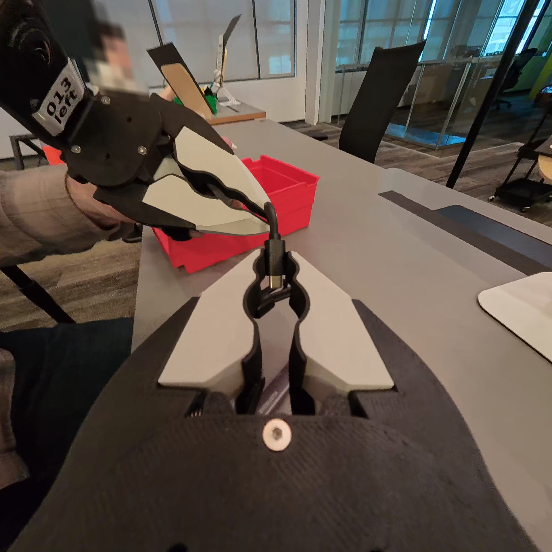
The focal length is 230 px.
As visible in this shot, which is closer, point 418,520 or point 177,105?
point 418,520

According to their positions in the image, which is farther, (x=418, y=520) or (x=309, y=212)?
(x=309, y=212)

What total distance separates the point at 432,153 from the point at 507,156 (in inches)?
31.76

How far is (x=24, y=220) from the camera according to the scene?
0.236 metres

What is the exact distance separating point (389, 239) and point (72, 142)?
1.508ft

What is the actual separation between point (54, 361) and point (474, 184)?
3079 mm

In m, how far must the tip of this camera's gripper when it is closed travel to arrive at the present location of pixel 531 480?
0.276

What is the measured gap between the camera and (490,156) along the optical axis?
2803 millimetres

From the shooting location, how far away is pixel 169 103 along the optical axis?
6.65 inches

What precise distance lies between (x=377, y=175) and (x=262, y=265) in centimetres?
72.0

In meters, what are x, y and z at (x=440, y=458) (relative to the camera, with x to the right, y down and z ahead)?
(0.035, 0.039, 0.050)

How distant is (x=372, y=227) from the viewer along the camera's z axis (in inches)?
19.06

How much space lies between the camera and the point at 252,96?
171.58 inches

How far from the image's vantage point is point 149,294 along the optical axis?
36.9 centimetres

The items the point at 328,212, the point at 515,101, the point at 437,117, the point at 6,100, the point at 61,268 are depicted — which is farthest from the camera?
the point at 515,101

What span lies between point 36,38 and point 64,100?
41 mm

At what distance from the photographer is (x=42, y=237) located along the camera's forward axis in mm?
250

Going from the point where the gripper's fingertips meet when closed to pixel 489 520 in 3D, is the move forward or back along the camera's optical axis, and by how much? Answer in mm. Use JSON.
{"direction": "back", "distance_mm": 110}

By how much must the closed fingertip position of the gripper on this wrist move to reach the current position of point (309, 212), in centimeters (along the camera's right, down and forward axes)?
(6.7, -11.4, 31.6)

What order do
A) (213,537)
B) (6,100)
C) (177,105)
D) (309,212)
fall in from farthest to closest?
(309,212), (177,105), (6,100), (213,537)

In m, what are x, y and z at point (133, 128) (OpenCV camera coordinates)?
(-0.100, -0.103, 0.162)

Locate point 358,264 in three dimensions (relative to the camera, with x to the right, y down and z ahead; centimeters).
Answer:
(14.2, -1.9, 39.7)

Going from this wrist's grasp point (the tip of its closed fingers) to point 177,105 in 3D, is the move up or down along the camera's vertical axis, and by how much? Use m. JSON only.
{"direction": "up", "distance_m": 0.110}

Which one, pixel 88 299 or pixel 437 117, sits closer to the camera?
pixel 88 299

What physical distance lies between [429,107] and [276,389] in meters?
5.889

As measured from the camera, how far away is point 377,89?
106.5 cm

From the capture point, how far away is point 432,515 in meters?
0.040
